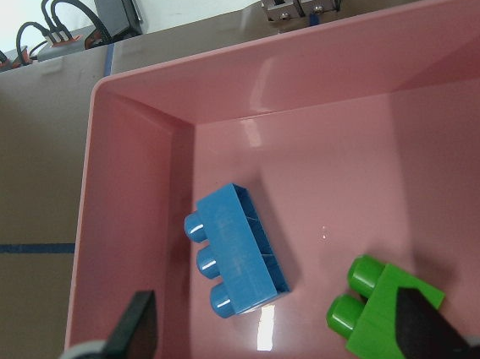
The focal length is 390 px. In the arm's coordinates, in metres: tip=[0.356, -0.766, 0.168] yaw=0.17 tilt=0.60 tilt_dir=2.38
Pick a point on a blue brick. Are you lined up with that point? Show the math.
Blue brick: at (238, 255)
Spot straight below the gripper: (336, 299)
Error right in the picture: about -0.069 m
Error up in the picture: about 0.033 m
Picture right, in the arm's axes = (cos(yaw), sin(yaw)) = (cos(0.17), sin(0.17)) = (0.986, 0.169)
Picture up, in the arm's axes = (-sin(yaw), cos(yaw)) = (-0.169, 0.986)
Move = error right * picture right + error up * picture up = -0.069 * (0.986, 0.169) + 0.033 * (-0.169, 0.986) = (-0.074, 0.021) m
Goal = tip + move = (0.356, -0.766) + (-0.074, 0.021) = (0.282, -0.745) m
Length of the move = sqrt((-0.074)^2 + 0.021^2) = 0.077 m
Lined up (within 0.02 m)? 0.077 >= 0.02, so no
